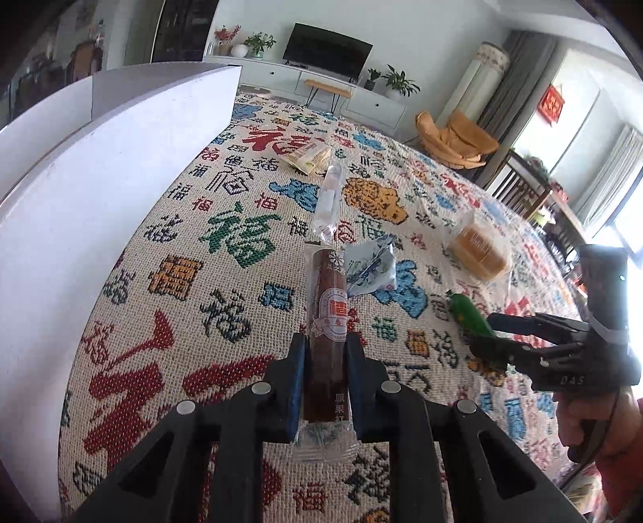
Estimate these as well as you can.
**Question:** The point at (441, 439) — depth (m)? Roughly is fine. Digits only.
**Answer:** 0.06

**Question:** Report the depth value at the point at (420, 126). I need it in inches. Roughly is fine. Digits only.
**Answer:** 66

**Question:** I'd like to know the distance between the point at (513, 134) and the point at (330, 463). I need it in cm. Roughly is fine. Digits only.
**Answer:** 277

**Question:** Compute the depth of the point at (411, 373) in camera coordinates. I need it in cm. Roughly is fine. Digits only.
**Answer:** 16

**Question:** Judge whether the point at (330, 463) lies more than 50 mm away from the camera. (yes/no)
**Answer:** yes

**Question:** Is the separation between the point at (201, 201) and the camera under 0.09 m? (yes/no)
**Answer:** no

